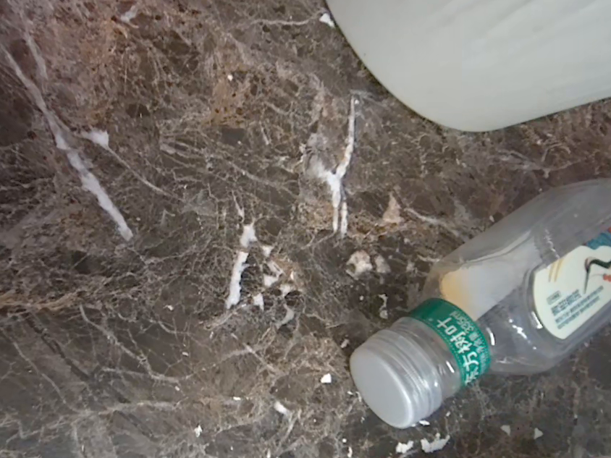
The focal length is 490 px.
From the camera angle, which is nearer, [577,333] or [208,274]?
[208,274]

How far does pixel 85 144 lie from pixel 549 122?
31.1 centimetres

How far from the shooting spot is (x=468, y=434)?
29.6 centimetres

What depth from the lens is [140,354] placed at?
0.19 metres

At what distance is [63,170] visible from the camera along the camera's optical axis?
0.18 metres

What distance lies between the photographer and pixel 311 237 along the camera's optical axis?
0.826ft

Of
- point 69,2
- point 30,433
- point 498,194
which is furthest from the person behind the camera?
point 498,194

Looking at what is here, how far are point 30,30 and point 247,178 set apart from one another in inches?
4.35

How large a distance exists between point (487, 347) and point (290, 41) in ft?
0.55

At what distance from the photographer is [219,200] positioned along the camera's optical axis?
225 millimetres

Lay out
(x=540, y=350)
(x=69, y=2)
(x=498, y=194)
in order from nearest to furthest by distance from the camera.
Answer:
(x=69, y=2), (x=540, y=350), (x=498, y=194)

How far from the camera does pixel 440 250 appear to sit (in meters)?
0.30

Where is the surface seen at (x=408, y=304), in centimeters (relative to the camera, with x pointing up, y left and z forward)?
(-3.9, -5.2, 28.3)

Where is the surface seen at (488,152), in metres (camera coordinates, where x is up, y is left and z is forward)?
(0.042, -0.106, 0.338)

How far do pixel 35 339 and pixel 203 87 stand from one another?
0.425ft

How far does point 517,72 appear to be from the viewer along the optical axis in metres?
0.26

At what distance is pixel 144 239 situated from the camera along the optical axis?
0.659ft

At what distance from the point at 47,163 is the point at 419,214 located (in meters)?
0.20

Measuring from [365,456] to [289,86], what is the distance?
179mm

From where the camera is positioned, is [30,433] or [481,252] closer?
[30,433]

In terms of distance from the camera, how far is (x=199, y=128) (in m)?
0.22

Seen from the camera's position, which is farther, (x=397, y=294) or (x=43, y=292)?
(x=397, y=294)

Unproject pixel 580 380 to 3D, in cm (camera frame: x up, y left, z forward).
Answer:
(-9.4, -17.2, 36.1)
